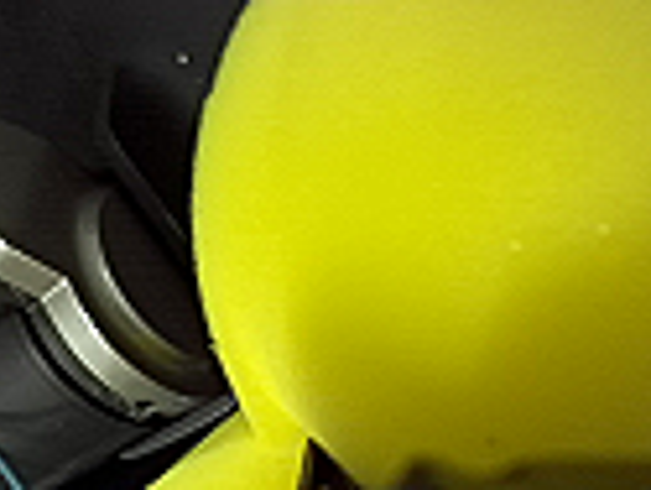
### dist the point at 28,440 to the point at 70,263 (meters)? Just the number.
0.090

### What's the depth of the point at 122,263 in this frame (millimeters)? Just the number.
188

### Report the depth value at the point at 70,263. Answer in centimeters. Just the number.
17.2

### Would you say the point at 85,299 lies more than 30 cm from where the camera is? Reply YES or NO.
NO

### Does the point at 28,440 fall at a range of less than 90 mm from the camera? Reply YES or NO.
NO

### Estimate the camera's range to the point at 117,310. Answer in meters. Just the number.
0.176

